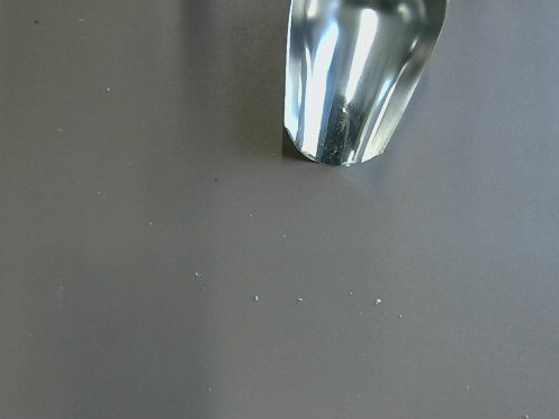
Can you tell how far pixel (367,281) is from the camera? Answer in centimetres. Answer: Pixel (367,281) sits about 34.7 centimeters away.
the depth at pixel (147,270)? Answer in centimetres. Answer: About 34.0 centimeters from the camera.
Let me check the distance from pixel (147,270) to pixel (3,219). Answer in centimetres. Answer: Straight line: 10.1 centimeters.
From this vantage point, how far off is pixel (3,219)? Answer in centimetres. Answer: Its depth is about 33.8 centimeters.
Report the depth value at pixel (222,300). Answer in centimetres. Answer: Looks like 34.0 centimeters.
